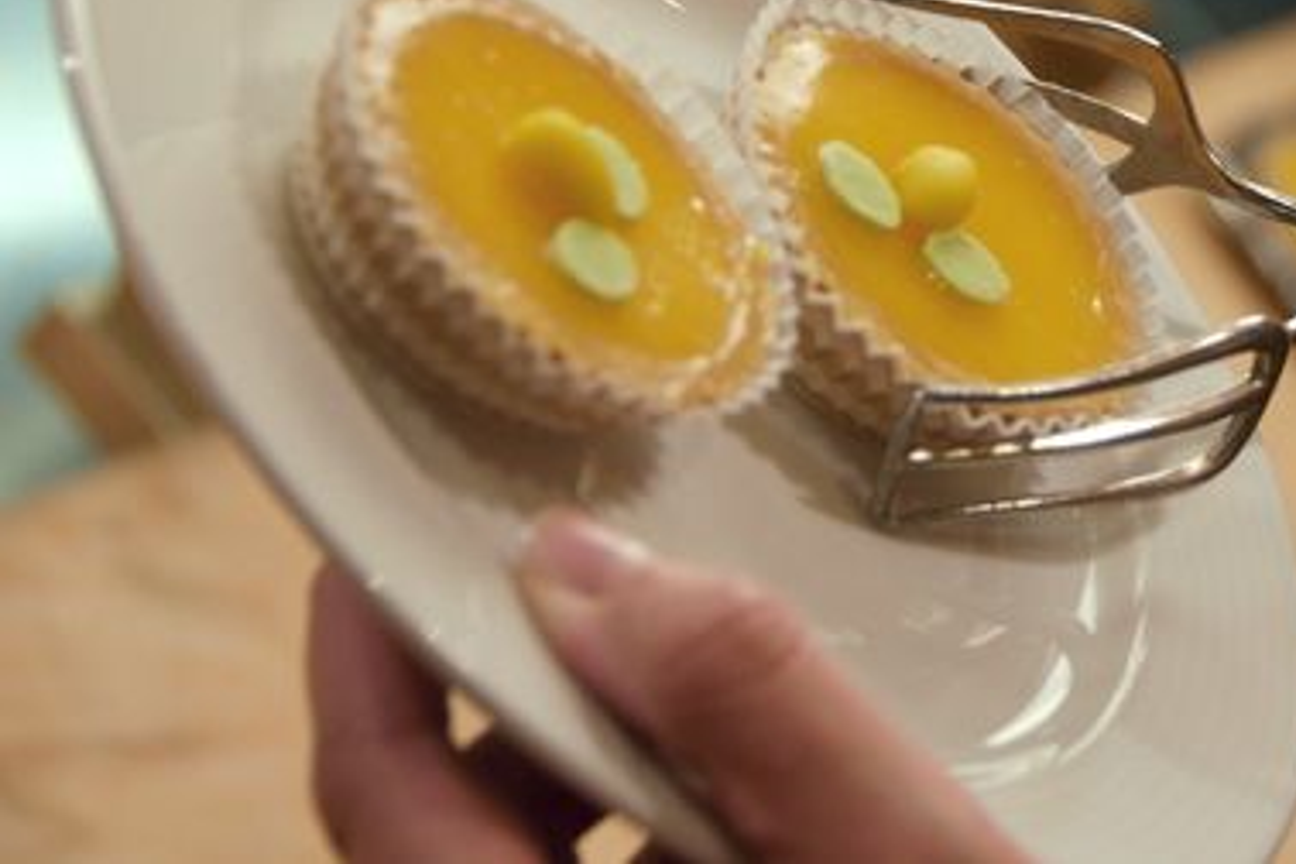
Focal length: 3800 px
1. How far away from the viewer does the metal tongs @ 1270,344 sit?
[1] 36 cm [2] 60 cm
[2] 60 cm
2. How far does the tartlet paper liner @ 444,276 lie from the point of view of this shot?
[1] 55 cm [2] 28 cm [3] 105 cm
[1] 55 cm
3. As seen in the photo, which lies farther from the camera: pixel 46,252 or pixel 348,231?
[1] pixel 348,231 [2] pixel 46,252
[2] pixel 46,252
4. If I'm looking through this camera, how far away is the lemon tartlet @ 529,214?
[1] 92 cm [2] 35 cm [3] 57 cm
[3] 57 cm
